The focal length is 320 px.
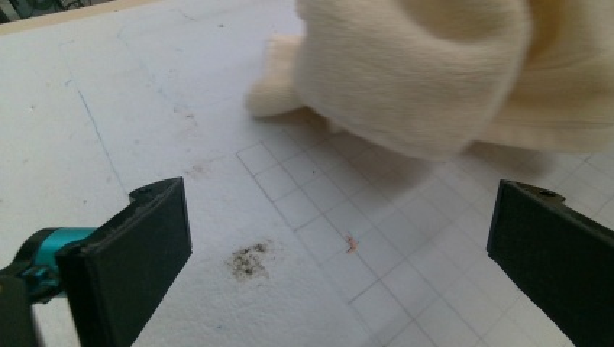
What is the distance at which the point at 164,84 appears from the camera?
259 millimetres

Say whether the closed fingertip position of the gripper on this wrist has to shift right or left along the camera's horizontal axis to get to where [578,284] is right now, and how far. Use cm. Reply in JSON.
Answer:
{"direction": "right", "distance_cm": 4.9}

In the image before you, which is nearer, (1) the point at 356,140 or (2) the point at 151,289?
(2) the point at 151,289

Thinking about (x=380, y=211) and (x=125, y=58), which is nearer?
(x=380, y=211)

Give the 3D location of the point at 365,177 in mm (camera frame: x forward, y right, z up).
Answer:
(203, 38, -2)

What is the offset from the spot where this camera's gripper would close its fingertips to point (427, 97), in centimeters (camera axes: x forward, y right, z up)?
(3.3, 4.7, 4.3)

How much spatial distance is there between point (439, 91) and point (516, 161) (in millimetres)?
115

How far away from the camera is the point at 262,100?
0.745 feet

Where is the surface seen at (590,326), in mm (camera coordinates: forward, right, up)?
(66, 59, -32)

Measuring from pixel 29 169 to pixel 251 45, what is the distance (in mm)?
201

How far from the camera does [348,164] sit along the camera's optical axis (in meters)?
0.210

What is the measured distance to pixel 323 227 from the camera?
0.179m

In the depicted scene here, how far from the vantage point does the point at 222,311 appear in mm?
149

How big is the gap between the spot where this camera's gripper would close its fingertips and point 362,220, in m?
0.076

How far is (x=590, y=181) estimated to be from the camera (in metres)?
0.207

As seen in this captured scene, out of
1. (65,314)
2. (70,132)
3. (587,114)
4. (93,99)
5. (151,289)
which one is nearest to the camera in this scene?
(151,289)

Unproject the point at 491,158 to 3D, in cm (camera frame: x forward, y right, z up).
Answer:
(21.8, 12.9, 1.1)

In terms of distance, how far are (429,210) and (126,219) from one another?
16.6 cm

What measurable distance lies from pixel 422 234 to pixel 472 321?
0.048 meters

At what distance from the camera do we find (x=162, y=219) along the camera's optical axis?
0.260 ft

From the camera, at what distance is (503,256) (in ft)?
0.299

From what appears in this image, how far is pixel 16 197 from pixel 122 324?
0.186m

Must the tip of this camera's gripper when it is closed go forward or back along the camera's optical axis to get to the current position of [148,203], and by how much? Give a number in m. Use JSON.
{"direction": "back", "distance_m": 0.037}

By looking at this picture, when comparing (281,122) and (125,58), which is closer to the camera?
(281,122)

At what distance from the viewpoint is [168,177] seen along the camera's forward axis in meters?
0.198

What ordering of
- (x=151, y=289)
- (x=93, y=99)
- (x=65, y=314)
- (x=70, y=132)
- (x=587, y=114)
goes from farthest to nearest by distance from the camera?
(x=93, y=99) > (x=70, y=132) > (x=587, y=114) > (x=65, y=314) > (x=151, y=289)

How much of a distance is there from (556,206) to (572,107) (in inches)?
5.45
